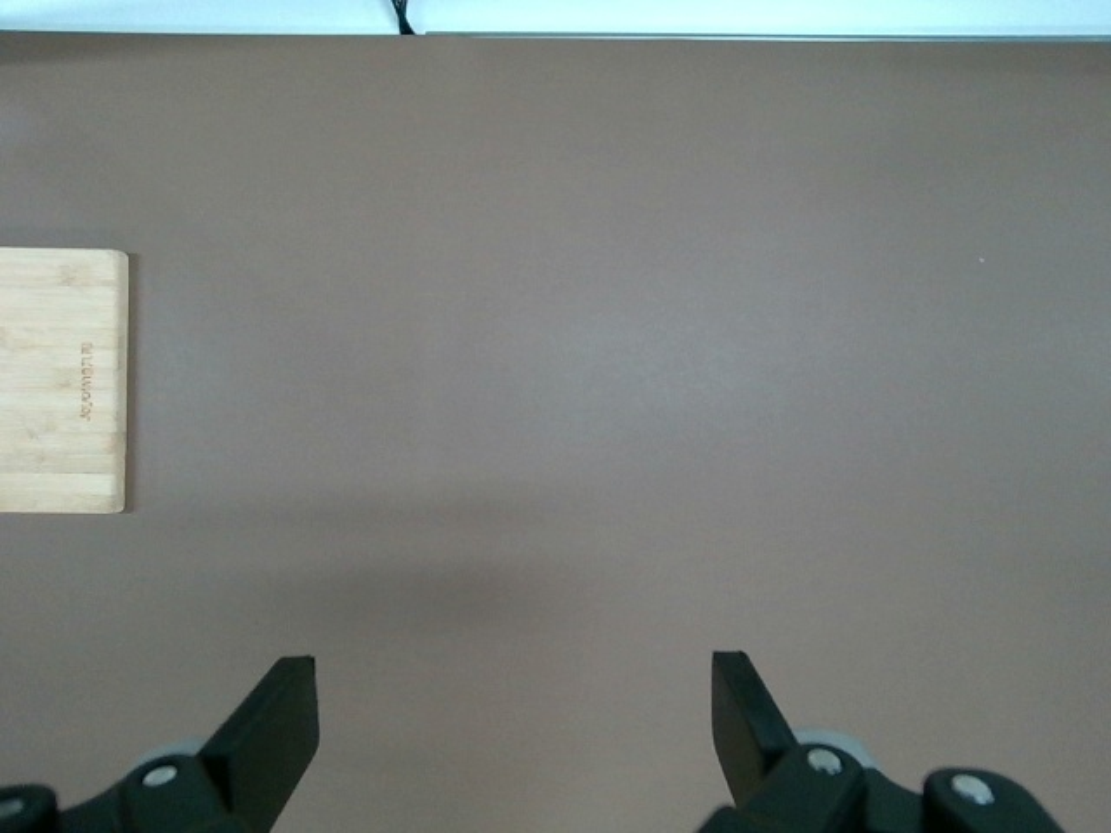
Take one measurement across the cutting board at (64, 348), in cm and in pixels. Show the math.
True span ≈ 23.4 cm
Edge pixels: (64, 250), (64, 511)
Span in pixels = 511 − 250 = 261 px
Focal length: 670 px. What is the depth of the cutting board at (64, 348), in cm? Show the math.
Depth = focal length × true span ÷ span in pixels = 670 × 23.4 ÷ 261 = 60.1 cm
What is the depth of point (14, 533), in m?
0.614
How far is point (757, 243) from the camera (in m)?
0.615
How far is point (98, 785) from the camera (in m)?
0.619
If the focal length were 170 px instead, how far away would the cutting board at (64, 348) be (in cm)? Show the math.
Depth = focal length × true span ÷ span in pixels = 170 × 23.4 ÷ 261 = 15.2 cm
